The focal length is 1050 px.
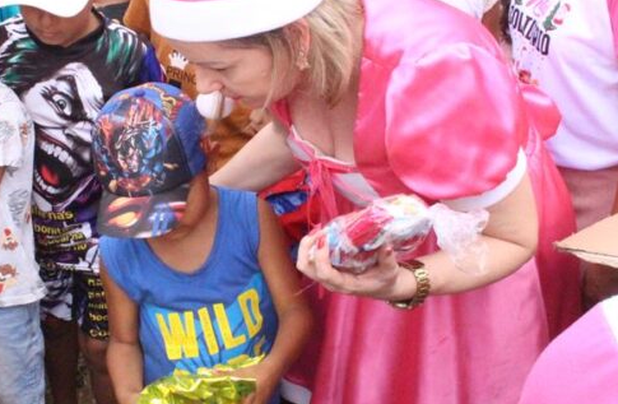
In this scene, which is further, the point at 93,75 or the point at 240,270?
the point at 93,75

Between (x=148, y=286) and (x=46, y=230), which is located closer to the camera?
(x=148, y=286)

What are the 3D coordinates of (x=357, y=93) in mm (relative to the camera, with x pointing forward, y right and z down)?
(2159, 97, -221)

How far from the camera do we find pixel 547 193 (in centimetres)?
241

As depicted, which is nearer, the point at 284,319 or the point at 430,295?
the point at 430,295

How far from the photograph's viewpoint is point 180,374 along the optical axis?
234 centimetres

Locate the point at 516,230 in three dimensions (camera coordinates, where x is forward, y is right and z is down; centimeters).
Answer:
(212, 40, 6)

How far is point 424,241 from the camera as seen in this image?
88.9 inches

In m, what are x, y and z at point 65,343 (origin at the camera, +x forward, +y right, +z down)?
(3.50, -0.83, 0.48)

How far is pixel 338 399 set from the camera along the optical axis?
2632mm

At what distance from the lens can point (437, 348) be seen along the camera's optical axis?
242 cm

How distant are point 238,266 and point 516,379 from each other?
2.30ft

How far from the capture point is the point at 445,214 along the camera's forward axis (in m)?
1.99

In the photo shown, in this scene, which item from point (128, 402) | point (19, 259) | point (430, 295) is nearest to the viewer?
point (430, 295)

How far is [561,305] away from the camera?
8.61 feet

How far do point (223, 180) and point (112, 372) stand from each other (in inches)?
22.4

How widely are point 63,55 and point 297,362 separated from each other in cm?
117

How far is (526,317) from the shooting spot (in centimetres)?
244

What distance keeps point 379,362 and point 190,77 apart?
4.29ft

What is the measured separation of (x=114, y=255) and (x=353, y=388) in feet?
2.20

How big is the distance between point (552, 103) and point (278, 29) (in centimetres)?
78

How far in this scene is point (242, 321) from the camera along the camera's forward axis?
2.59 meters

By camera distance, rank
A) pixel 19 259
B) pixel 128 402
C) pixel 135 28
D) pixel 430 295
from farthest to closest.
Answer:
pixel 135 28 → pixel 19 259 → pixel 128 402 → pixel 430 295
